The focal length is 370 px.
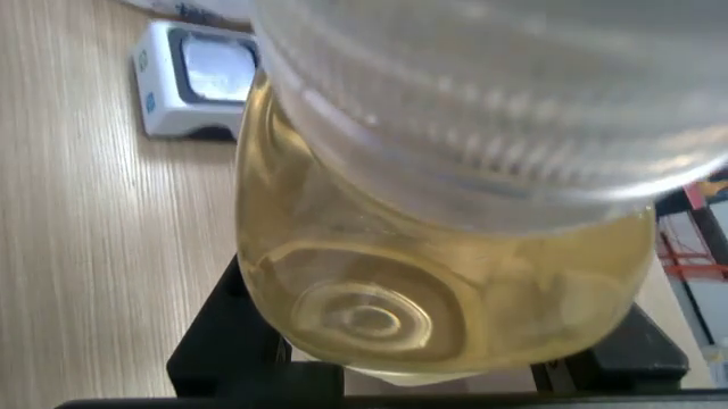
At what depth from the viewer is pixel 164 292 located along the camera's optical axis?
290 millimetres

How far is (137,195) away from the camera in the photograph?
30.1 cm

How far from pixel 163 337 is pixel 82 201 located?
11.8cm

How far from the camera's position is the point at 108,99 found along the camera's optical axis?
0.31m

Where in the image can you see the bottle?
[445, 226]

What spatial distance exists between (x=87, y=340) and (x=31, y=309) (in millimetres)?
38

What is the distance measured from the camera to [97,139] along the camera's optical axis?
29.3cm

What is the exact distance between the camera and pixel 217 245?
335 millimetres

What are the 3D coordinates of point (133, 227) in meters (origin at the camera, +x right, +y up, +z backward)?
(-0.181, -0.020, -0.292)

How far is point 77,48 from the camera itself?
0.30 m

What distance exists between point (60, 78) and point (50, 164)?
0.238 feet

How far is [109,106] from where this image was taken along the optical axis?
1.008 ft

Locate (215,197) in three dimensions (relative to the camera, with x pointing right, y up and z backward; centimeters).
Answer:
(-13.8, 0.6, -34.8)

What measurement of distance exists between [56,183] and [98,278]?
2.98 inches

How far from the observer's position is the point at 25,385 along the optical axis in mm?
228

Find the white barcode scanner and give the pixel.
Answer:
(192, 80)
